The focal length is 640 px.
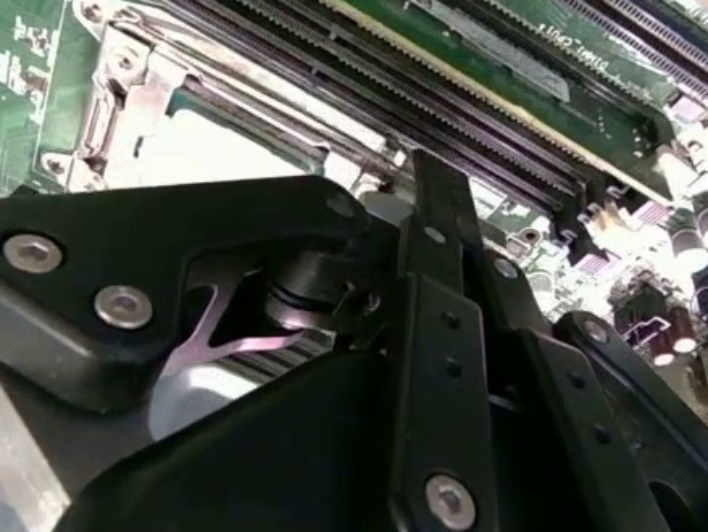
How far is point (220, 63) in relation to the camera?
155mm

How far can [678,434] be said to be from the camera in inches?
4.04

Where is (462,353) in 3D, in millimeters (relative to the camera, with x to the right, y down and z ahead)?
(15, 12, 88)

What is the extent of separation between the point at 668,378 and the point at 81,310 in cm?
17.9

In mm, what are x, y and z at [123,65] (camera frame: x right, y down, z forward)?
(-57, -50, 158)

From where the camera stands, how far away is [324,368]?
0.280 feet

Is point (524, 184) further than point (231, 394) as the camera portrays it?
No

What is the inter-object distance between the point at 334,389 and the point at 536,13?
0.096 m

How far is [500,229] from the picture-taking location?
17.7 centimetres

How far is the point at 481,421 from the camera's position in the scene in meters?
0.078

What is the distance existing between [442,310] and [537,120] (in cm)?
4.5

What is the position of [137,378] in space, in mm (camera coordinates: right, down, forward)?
(-24, 13, 74)

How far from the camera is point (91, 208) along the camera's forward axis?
86 mm

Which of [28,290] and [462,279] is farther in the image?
[462,279]

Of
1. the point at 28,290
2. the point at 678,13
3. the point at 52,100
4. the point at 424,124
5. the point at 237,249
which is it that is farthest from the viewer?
the point at 52,100

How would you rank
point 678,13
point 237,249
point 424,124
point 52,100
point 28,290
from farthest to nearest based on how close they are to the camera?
point 52,100
point 424,124
point 678,13
point 237,249
point 28,290

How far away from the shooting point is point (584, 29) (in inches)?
5.25

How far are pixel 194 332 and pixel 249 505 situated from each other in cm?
3.9

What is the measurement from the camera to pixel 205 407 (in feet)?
0.825

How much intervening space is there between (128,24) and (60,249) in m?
0.095

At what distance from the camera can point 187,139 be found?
168 mm

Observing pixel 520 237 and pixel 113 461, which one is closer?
pixel 113 461

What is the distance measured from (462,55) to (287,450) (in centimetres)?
7.9
